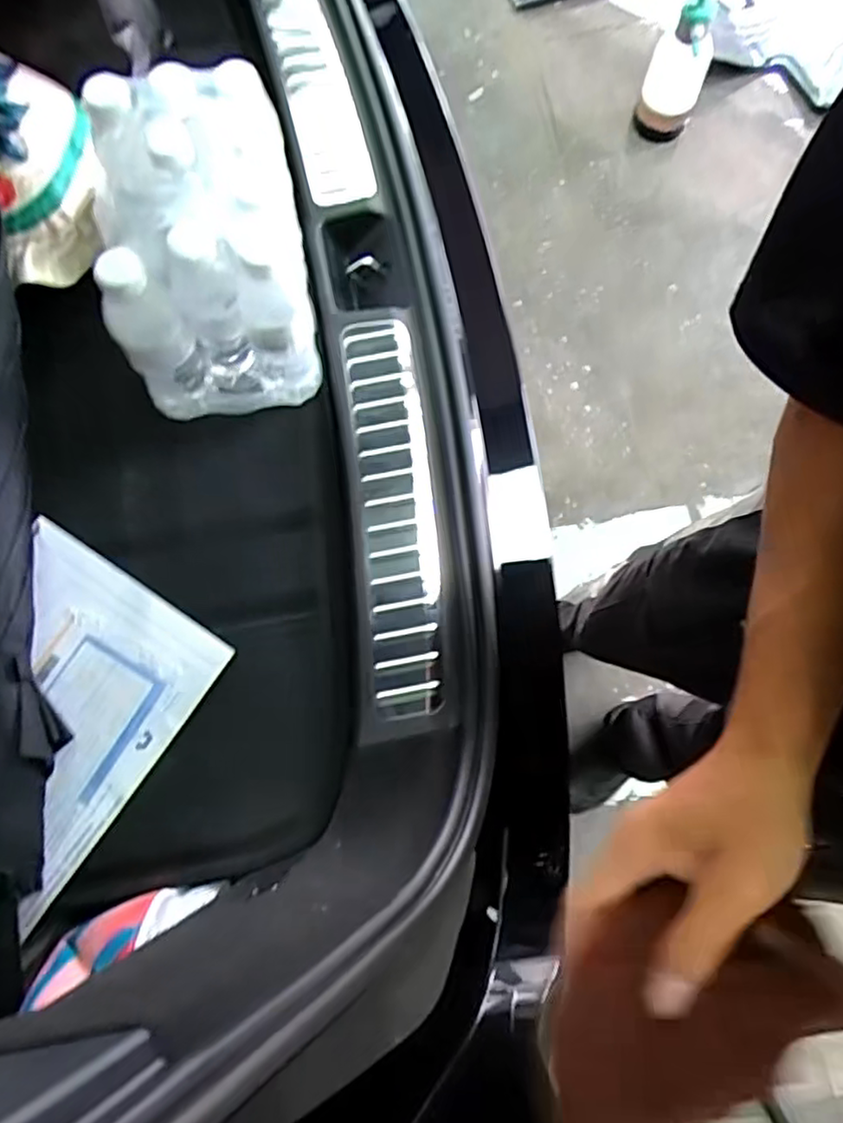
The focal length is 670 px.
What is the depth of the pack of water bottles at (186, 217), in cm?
58.4
